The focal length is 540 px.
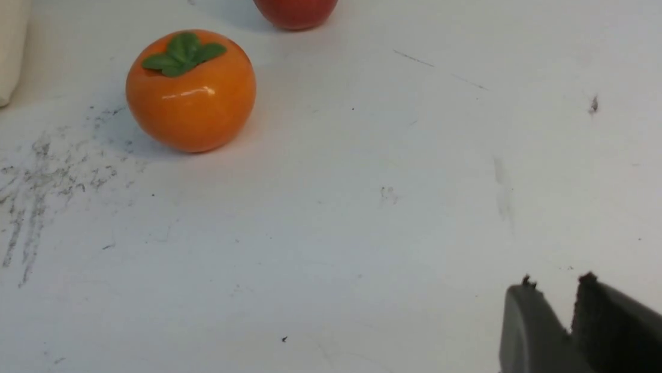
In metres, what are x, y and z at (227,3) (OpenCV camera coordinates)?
(-0.104, -0.185, 0.557)

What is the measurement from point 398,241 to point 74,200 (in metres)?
0.212

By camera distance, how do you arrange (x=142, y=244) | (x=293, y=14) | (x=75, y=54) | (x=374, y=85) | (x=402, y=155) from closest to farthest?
(x=142, y=244)
(x=402, y=155)
(x=374, y=85)
(x=293, y=14)
(x=75, y=54)

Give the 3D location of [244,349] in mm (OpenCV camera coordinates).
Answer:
(-41, 77, 257)

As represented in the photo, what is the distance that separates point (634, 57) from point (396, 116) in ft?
0.596

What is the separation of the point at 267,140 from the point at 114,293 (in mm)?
142

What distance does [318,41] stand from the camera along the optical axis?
0.473 meters

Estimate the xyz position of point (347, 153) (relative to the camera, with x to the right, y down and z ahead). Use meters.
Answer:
(0.011, -0.022, 0.355)

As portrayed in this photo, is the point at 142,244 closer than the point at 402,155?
Yes

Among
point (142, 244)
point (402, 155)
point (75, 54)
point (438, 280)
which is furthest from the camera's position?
point (75, 54)

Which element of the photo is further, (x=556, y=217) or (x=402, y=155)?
(x=402, y=155)

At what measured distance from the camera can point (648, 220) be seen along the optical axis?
28.2 cm

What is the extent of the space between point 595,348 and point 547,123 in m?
0.282

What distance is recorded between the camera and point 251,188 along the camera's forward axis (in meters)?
0.342

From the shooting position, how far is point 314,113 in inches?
15.48

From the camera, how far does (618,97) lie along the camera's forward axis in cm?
36.1

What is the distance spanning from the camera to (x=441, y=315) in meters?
0.256

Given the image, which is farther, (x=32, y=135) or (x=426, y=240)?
(x=32, y=135)

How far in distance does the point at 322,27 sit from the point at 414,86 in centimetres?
13.2

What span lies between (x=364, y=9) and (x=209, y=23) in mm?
149

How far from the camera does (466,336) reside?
0.247 metres

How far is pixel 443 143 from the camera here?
0.350 meters

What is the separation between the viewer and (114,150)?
0.391 meters
